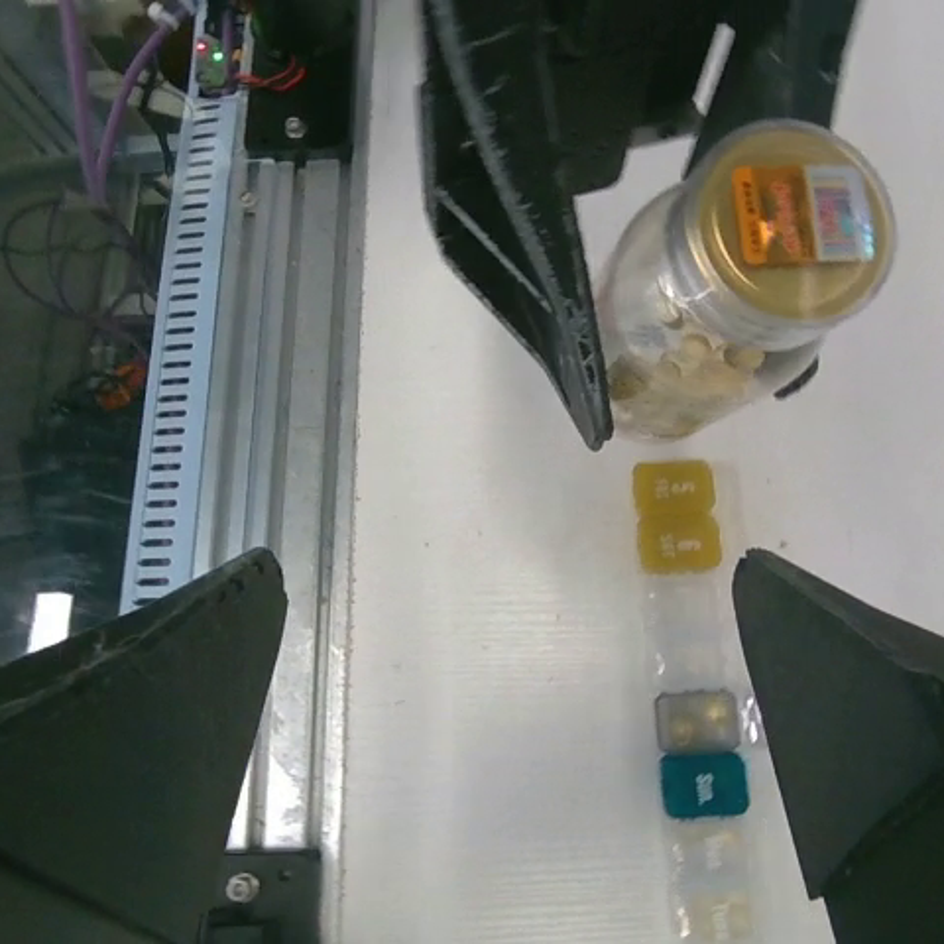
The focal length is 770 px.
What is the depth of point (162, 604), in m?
0.112
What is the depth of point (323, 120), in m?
0.491
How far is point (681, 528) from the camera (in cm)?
38.9
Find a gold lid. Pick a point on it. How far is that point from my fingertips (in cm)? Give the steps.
Where the fingertips would meet: pixel (510, 568), depth ≈ 14.9 cm
Gold lid: pixel (819, 290), depth ≈ 13.5 cm
Ahead = object depth − fingertip depth = 13.5 − 14.9 = -1.4 cm
Right of the fingertips ≈ 5.5 cm
Down from the fingertips ≈ -5.1 cm
Straight-line distance = √(ahead² + right² + down²) = √((-1.4)² + 5.5² + (-5.1)²) = 7.6 cm
